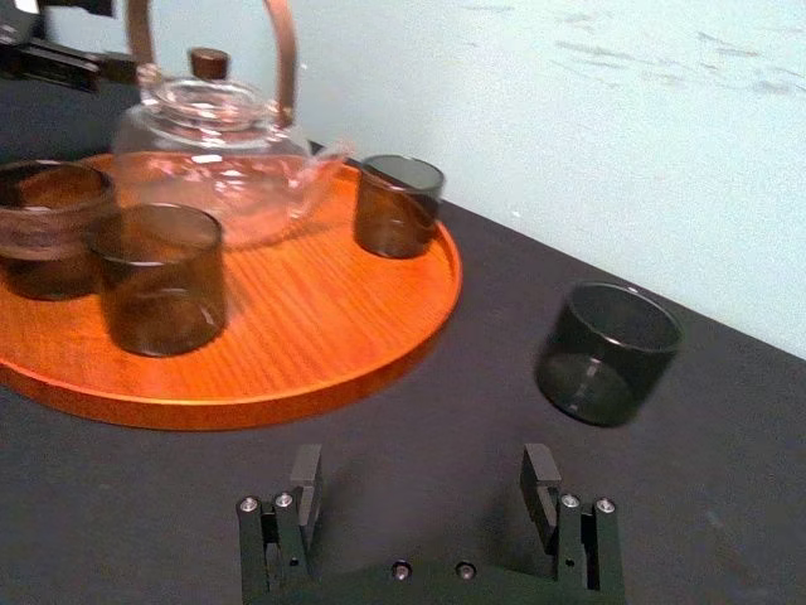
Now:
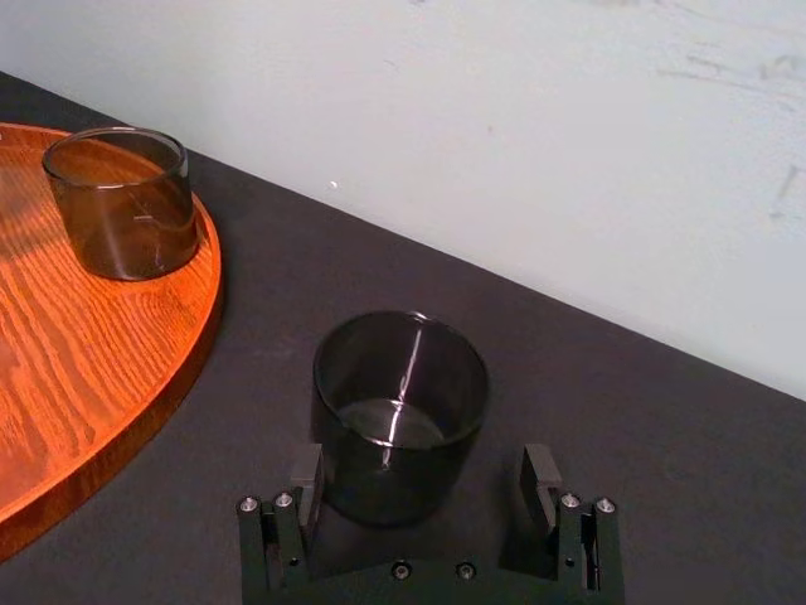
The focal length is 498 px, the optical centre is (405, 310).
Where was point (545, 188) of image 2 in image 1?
[700, 221]
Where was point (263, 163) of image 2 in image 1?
[460, 193]
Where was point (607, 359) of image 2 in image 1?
[747, 357]
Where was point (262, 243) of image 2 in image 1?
[467, 248]
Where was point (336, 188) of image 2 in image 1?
[518, 217]
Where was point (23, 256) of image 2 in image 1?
[315, 236]
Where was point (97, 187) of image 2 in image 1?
[388, 187]
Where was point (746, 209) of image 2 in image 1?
out of view
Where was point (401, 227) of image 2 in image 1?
[568, 248]
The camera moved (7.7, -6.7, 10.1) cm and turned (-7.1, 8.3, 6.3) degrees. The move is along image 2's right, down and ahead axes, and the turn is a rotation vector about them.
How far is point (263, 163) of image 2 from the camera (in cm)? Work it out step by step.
In image 1: (460, 193)
Lens distortion: small
Without the rotation = (460, 193) rotated by (7.1, -8.3, -6.3) degrees = (371, 125)
Shift in x = 371 − 263 = 108 px
Pixels from centre = 371 − 405 = -34 px
Depth = (focal length × move right − pixels from centre × move ahead) ÷ shift = (498 × 7.7 − (-34) × 10.1) ÷ 108 = (3834.6 − (-343.4)) ÷ 108 = 4178 ÷ 108 = 38.7 cm
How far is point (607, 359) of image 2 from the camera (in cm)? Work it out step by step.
In image 1: (747, 357)
Lens distortion: small
Without the rotation = (747, 357) rotated by (7.1, -8.3, -6.3) degrees = (650, 263)
Shift in y = 263 − 359 = -96 px
Pixels from centre = 263 − 310 = -47 px
Depth = (focal length × move down − pixels from centre × move ahead) ÷ shift = (498 × (-6.7) − (-47) × 10.1) ÷ (-96) = (-3336.6 − (-474.7)) ÷ (-96) = -2861.9 ÷ (-96) = 29.8 cm
